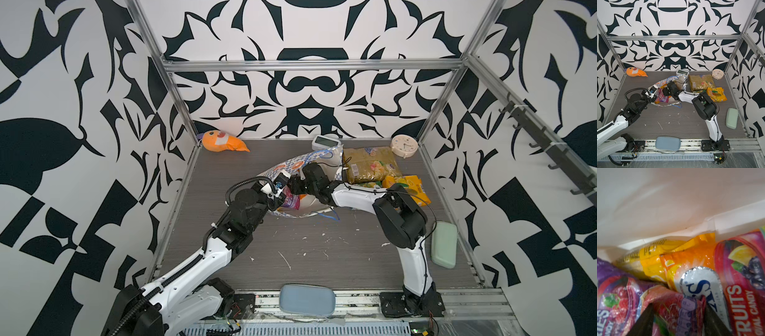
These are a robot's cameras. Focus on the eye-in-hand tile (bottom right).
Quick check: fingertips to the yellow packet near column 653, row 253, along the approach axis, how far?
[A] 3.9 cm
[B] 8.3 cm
A
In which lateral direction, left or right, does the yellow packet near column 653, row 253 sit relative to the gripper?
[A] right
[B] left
B
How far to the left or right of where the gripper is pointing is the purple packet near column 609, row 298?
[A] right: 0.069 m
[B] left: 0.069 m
B
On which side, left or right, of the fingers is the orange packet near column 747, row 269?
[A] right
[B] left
A
